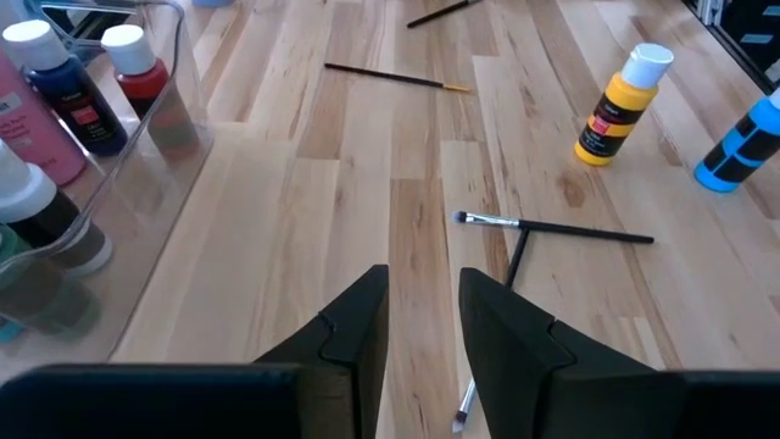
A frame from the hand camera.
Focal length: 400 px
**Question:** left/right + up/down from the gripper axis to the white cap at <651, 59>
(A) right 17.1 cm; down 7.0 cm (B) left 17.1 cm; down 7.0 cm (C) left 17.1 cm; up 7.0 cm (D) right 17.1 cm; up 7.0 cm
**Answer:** (D) right 17.1 cm; up 7.0 cm

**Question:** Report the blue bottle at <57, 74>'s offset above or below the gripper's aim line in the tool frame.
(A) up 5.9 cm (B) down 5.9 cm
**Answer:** (A) up 5.9 cm

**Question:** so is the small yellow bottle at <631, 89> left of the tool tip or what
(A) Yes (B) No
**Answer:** (B) No

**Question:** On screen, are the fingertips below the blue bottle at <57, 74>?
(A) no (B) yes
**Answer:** (B) yes

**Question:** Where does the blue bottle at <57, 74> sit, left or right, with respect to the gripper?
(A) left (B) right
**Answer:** (A) left

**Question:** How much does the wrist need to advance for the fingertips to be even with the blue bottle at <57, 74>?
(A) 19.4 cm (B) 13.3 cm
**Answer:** (A) 19.4 cm

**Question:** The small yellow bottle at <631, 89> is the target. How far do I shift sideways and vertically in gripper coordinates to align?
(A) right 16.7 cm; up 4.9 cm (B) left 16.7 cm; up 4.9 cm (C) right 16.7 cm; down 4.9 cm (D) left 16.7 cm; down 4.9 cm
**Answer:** (A) right 16.7 cm; up 4.9 cm

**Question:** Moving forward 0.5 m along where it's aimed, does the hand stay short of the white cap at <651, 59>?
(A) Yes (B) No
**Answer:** (B) No

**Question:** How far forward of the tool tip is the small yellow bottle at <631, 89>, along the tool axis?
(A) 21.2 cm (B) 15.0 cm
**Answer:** (A) 21.2 cm

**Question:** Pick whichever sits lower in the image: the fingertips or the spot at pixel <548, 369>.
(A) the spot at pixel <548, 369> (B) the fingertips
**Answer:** (A) the spot at pixel <548, 369>

